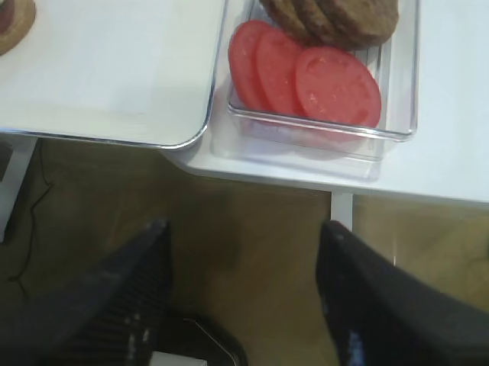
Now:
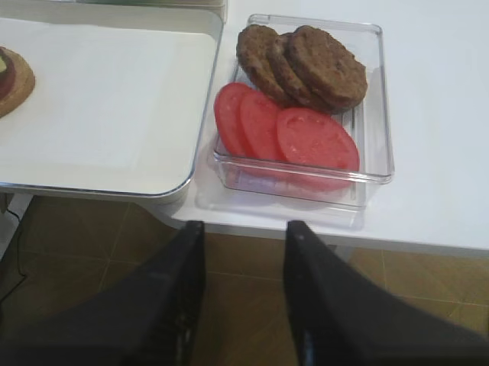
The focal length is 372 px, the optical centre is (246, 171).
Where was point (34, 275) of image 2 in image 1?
[59, 184]
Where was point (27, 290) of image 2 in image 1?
[54, 197]
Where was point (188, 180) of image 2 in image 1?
[202, 130]
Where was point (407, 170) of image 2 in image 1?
[431, 116]
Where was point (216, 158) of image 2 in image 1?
[230, 110]
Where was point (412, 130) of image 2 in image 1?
[443, 70]
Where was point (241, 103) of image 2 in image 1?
[258, 46]
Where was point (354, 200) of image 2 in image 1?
[371, 150]
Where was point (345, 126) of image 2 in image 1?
[370, 66]
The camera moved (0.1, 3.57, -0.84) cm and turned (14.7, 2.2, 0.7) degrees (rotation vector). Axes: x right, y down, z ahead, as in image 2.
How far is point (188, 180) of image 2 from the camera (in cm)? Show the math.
Match in image 1: (202, 130)
Lens distortion: small
Corrected for the turn = (202, 130) rotated by (-14.7, -2.2, -0.7) degrees = (187, 227)
Shift in y = 227 - 180 = 47 px
Pixels from centre = 227 - 171 = 56 px
Depth = (focal length * move down - pixels from centre * move ahead) / shift = (372 * 3.57 - 56 * (-0.84)) / 47 = (1328.04 - (-47.04)) / 47 = 1375.08 / 47 = 29.3 cm
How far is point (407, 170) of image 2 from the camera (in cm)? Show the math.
Match in image 1: (431, 116)
Lens distortion: small
Corrected for the turn = (431, 116) rotated by (-14.7, -2.2, -0.7) degrees = (412, 210)
Shift in y = 210 - 170 = 40 px
Pixels from centre = 210 - 171 = 39 px
Depth = (focal length * move down - pixels from centre * move ahead) / shift = (372 * 3.57 - 39 * (-0.84)) / 40 = (1328.04 - (-32.76)) / 40 = 1360.8 / 40 = 34.0 cm
